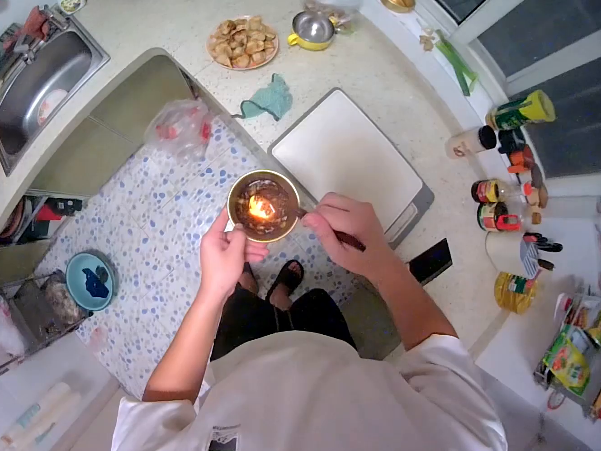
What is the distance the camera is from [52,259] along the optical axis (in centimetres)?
121.6

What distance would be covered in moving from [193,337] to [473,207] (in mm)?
891

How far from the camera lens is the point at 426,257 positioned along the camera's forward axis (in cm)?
79.7

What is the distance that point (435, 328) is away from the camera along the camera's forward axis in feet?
1.226

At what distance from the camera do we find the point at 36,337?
0.847m

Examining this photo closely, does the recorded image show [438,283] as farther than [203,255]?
Yes

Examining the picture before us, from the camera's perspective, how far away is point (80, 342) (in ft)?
3.892

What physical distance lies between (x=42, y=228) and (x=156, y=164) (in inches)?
31.73

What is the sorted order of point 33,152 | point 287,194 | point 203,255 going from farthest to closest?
point 33,152 > point 287,194 > point 203,255

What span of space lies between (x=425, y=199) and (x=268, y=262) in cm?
92.9

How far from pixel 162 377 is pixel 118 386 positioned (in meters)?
1.468

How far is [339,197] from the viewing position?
1.131ft

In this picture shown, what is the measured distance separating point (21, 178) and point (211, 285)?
2.663 ft

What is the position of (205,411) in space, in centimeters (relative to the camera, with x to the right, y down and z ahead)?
(-11.0, 24.6, 29.2)

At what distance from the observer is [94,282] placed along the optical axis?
1250mm

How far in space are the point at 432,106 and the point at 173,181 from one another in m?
1.267

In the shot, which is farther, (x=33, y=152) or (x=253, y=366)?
(x=33, y=152)

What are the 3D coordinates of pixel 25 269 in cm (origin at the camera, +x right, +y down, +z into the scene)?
(-155.0, 27.5, 100.1)

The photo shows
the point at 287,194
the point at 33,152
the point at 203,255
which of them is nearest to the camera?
the point at 203,255

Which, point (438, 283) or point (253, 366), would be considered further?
point (438, 283)

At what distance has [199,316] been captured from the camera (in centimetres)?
37.6

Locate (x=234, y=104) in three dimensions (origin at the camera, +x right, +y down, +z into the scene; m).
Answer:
(-0.163, -0.319, 0.673)

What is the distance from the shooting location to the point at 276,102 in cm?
66.8
